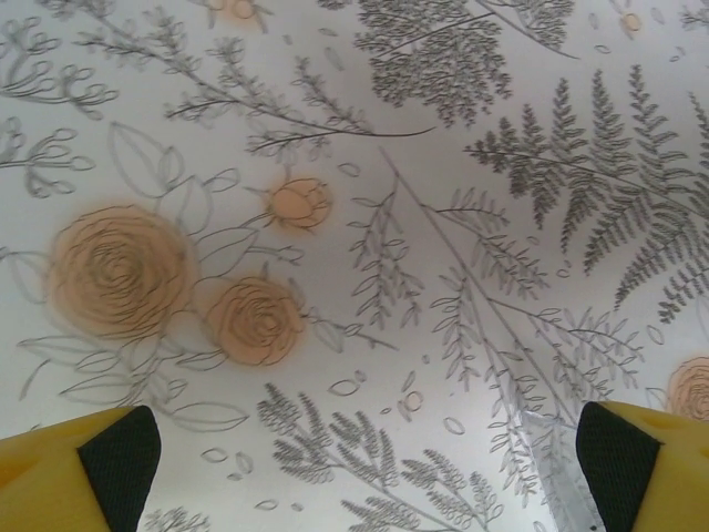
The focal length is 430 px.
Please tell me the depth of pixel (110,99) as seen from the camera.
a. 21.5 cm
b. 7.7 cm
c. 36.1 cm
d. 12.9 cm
d
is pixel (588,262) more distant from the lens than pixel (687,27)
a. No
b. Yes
a
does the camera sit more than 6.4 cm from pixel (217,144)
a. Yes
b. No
a
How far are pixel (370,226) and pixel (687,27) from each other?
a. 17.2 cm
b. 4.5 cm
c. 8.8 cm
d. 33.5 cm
a
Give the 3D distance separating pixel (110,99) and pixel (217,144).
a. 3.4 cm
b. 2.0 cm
a
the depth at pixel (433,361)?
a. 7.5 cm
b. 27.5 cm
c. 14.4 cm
c
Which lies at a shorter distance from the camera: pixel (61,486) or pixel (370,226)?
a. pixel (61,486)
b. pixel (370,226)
a
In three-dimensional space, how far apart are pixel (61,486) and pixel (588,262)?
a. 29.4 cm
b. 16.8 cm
b
